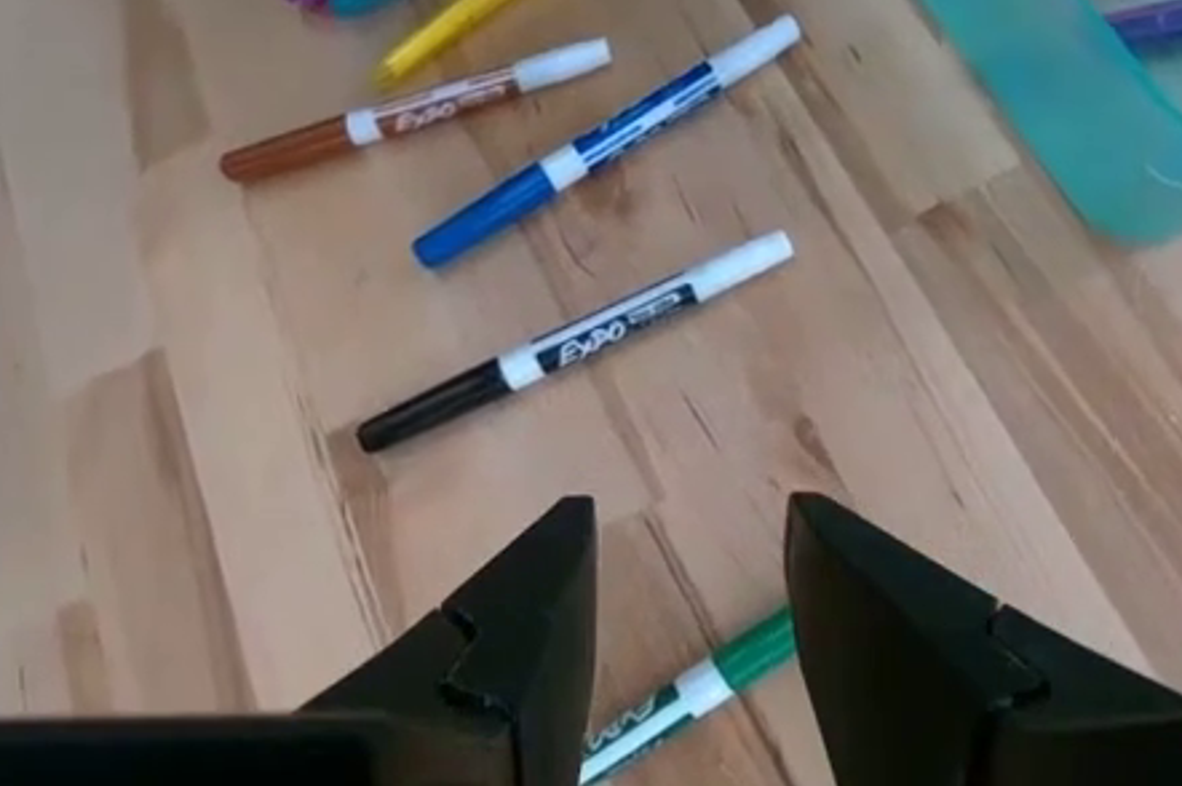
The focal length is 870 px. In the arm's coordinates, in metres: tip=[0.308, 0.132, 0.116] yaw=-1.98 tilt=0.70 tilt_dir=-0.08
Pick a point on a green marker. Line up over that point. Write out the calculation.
Green marker: pixel (766, 648)
Going straight down, the gripper lands at: (787, 590)
Error right in the image ~ -0.006 m
Error up in the image ~ -0.014 m
Image right, in the arm's axes = (cos(yaw), sin(yaw)) = (cos(-1.98), sin(-1.98)) = (-0.398, -0.917)
Image up, in the arm's axes = (-sin(yaw), cos(yaw)) = (0.917, -0.398)
Move = error right * image right + error up * image up = -0.006 * (-0.398, -0.917) + (-0.014) * (0.917, -0.398) = (-0.010, 0.011) m
Goal = tip + move = (0.308, 0.132) + (-0.010, 0.011) = (0.298, 0.143) m
Length of the move = sqrt((-0.010)**2 + 0.011**2) = 0.015 m
Lined up to begin with (within 0.02 m)? 0.015 < 0.02, so yes
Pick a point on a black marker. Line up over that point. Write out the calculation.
Black marker: pixel (557, 351)
Going straight down, the gripper lands at: (787, 590)
Error right in the image ~ -0.060 m
Error up in the image ~ 0.066 m
Image right, in the arm's axes = (cos(yaw), sin(yaw)) = (cos(-1.98), sin(-1.98)) = (-0.398, -0.917)
Image up, in the arm's axes = (-sin(yaw), cos(yaw)) = (0.917, -0.398)
Move = error right * image right + error up * image up = -0.060 * (-0.398, -0.917) + 0.066 * (0.917, -0.398) = (0.084, 0.029) m
Goal = tip + move = (0.308, 0.132) + (0.084, 0.029) = (0.392, 0.161) m
Length of the move = sqrt(0.084**2 + 0.029**2) = 0.089 m
Lined up to begin with (within 0.02 m)? 0.089 >= 0.02, so no
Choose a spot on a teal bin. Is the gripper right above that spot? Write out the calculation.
Teal bin: pixel (1121, 116)
Going straight down, the gripper lands at: (787, 590)
Error right in the image ~ 0.081 m
Error up in the image ~ 0.096 m
Image right, in the arm's axes = (cos(yaw), sin(yaw)) = (cos(-1.98), sin(-1.98)) = (-0.398, -0.917)
Image up, in the arm's axes = (-sin(yaw), cos(yaw)) = (0.917, -0.398)
Move = error right * image right + error up * image up = 0.081 * (-0.398, -0.917) + 0.096 * (0.917, -0.398) = (0.056, -0.112) m
Goal = tip + move = (0.308, 0.132) + (0.056, -0.112) = (0.364, 0.020) m
Length of the move = sqrt(0.056**2 + (-0.112)**2) = 0.125 m
Lined up (within 0.02 m)? 0.125 >= 0.02, so no
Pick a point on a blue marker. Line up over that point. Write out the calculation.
Blue marker: pixel (683, 97)
Going straight down, the gripper lands at: (787, 590)
Error right in the image ~ -0.022 m
Error up in the image ~ 0.144 m
Image right, in the arm's axes = (cos(yaw), sin(yaw)) = (cos(-1.98), sin(-1.98)) = (-0.398, -0.917)
Image up, in the arm's axes = (-sin(yaw), cos(yaw)) = (0.917, -0.398)
Move = error right * image right + error up * image up = -0.022 * (-0.398, -0.917) + 0.144 * (0.917, -0.398) = (0.141, -0.037) m
Goal = tip + move = (0.308, 0.132) + (0.141, -0.037) = (0.449, 0.095) m
Length of the move = sqrt(0.141**2 + (-0.037)**2) = 0.146 m
Lined up to begin with (within 0.02 m)? 0.146 >= 0.02, so no
